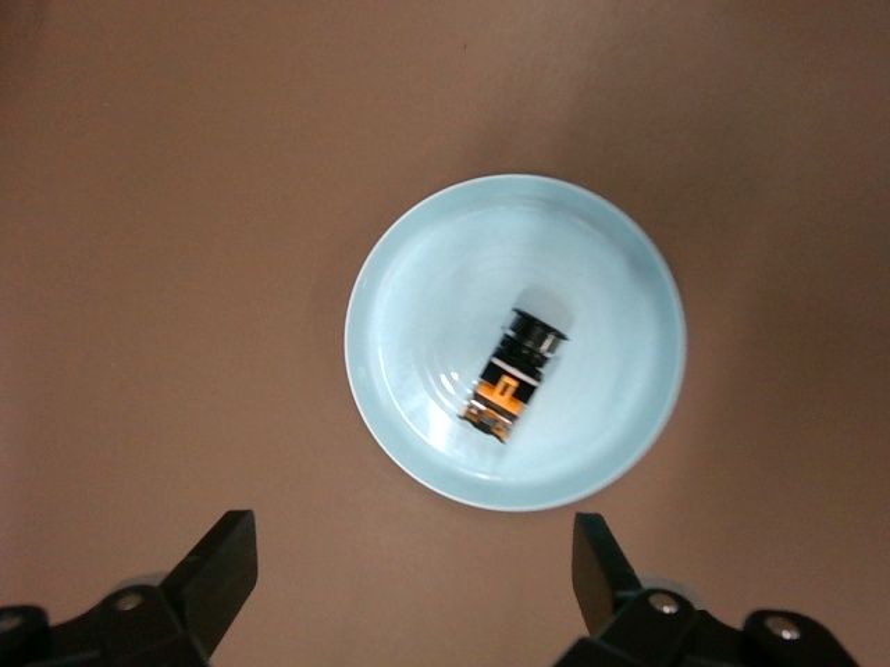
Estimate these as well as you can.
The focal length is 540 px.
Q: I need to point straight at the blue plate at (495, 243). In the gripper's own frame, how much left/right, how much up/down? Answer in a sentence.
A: You'd move 0.036 m right and 0.103 m up.
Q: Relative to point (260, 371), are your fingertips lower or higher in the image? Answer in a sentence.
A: The fingertips are lower in the image.
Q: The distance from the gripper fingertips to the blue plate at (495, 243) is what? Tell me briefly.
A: Close to 0.185 m.
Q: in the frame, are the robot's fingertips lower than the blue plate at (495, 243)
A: Yes.
